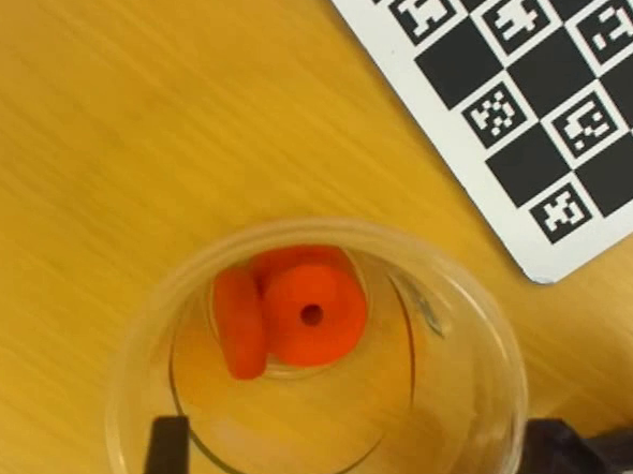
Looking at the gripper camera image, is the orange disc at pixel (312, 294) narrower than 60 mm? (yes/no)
Yes.
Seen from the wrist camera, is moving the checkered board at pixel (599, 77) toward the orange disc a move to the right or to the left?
Left.
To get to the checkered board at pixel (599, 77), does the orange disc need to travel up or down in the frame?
Up.
